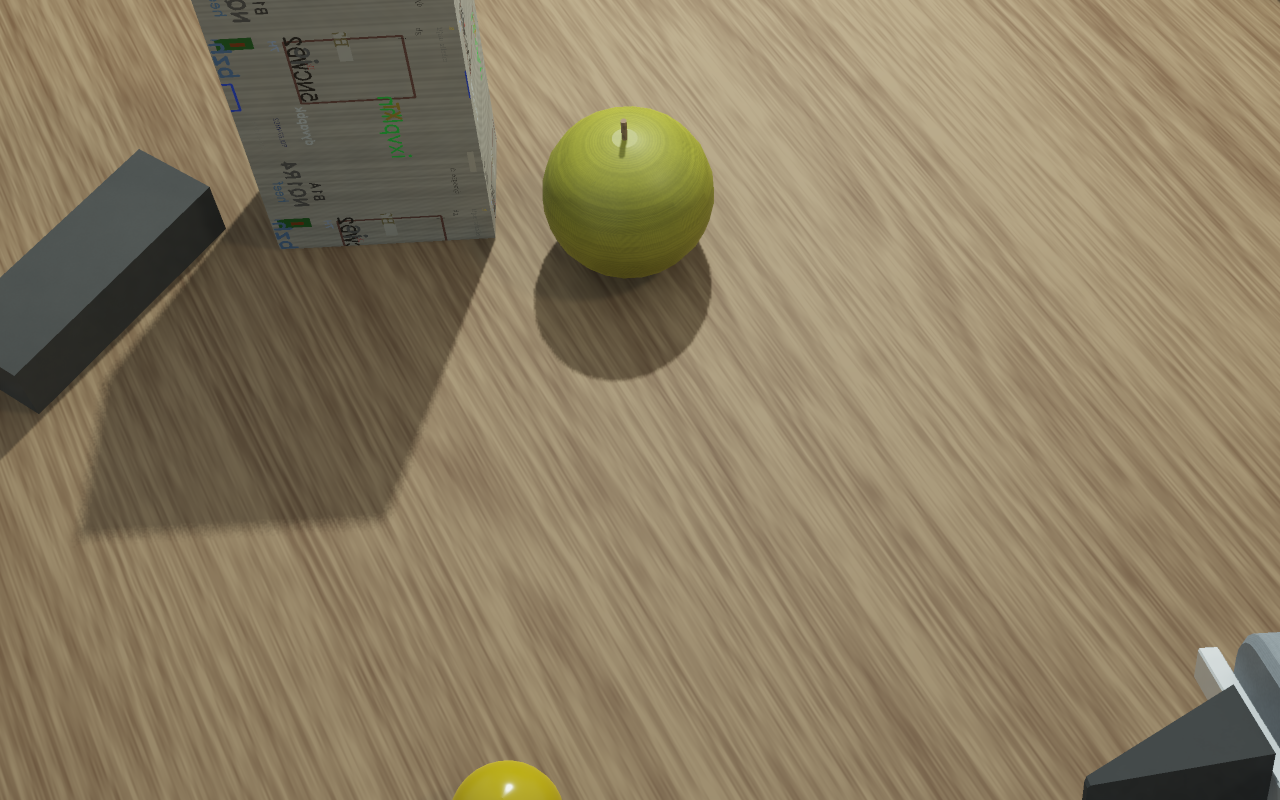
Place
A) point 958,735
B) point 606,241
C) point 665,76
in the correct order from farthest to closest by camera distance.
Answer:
point 665,76
point 606,241
point 958,735

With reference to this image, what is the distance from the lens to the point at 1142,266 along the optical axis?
27.17 inches

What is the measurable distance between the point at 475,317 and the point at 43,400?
183mm

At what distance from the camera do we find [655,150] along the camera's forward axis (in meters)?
0.650

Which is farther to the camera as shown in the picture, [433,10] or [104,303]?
[104,303]

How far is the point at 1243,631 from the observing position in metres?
0.595

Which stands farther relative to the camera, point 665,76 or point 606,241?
point 665,76

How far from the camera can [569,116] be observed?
29.55 inches

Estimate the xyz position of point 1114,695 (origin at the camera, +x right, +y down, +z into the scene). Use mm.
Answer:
(173, 108, 583)

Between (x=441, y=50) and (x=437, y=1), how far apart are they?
0.025 meters

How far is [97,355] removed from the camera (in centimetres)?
68.4

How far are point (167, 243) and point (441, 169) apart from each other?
125 millimetres

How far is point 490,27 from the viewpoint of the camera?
2.576 ft

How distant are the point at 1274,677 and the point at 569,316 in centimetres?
35.4

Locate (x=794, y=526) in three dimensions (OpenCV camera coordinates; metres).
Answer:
(0.061, 0.050, 0.627)

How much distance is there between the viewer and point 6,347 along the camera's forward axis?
65.3 centimetres

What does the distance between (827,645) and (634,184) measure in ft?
0.650

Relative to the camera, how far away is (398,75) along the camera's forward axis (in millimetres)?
626

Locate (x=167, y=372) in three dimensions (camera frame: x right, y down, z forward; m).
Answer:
(-0.200, -0.012, 0.678)

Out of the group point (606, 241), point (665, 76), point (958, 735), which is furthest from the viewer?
point (665, 76)

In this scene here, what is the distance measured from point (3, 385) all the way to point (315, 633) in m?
0.181

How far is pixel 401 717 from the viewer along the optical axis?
0.589m

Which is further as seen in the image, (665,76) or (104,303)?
(665,76)
